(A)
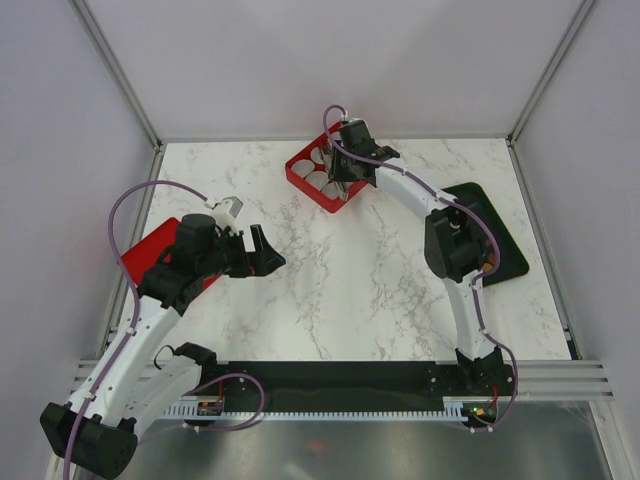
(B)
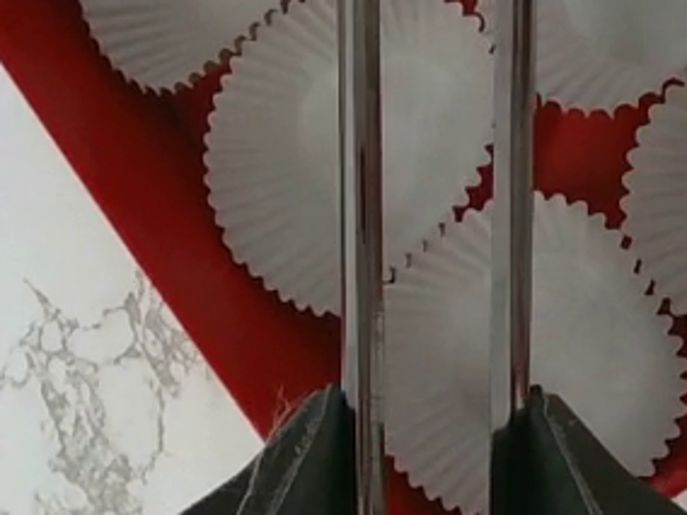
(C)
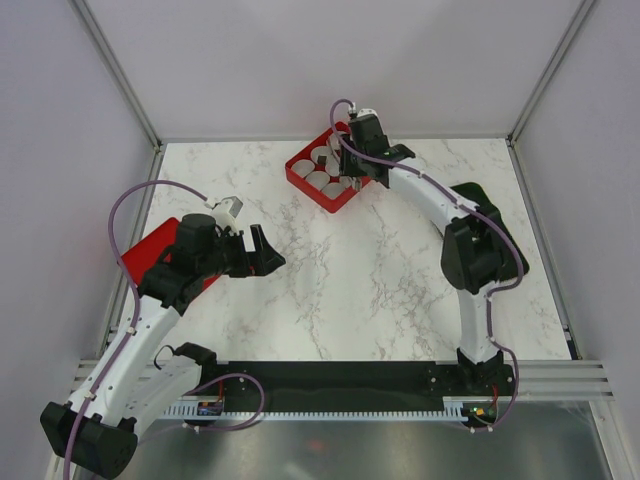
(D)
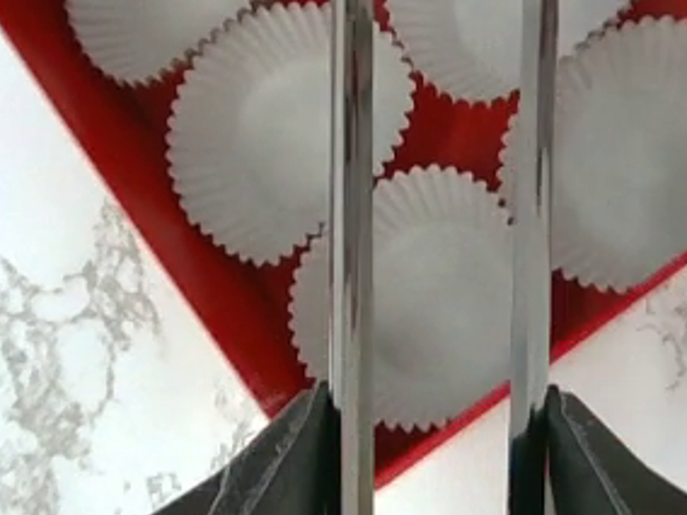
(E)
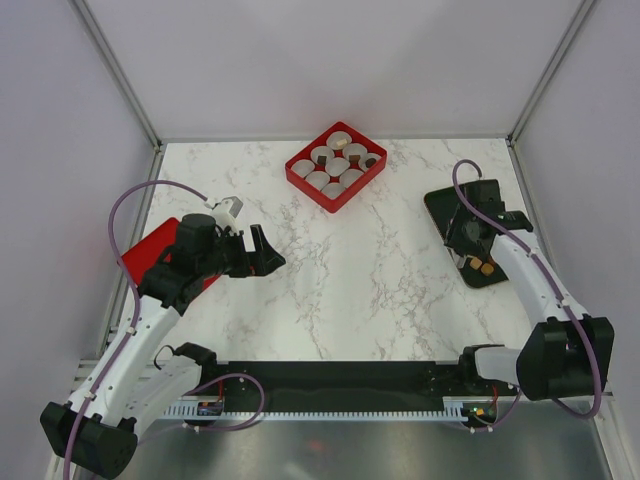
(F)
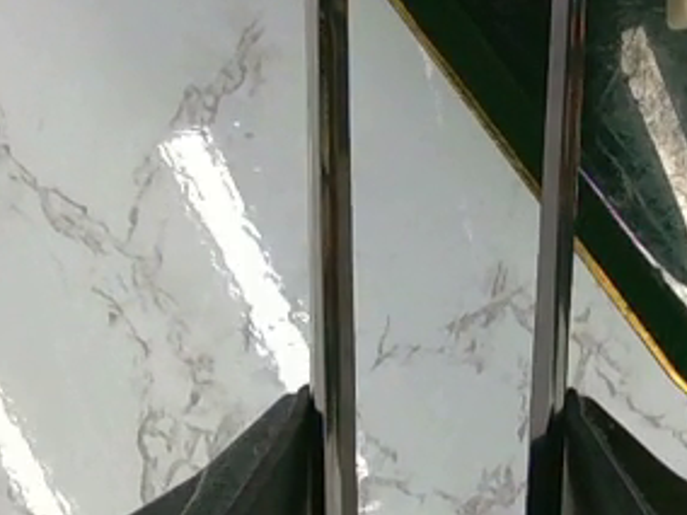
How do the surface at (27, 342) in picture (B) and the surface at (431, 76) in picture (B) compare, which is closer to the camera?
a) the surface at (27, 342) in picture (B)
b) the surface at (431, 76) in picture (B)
b) the surface at (431, 76) in picture (B)
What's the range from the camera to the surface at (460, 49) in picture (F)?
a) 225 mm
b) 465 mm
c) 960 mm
a) 225 mm
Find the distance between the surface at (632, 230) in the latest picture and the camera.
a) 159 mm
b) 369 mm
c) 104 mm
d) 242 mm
d) 242 mm
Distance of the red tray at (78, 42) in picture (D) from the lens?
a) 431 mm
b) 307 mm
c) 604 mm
b) 307 mm
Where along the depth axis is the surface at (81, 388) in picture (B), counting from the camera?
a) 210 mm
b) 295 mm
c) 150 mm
b) 295 mm
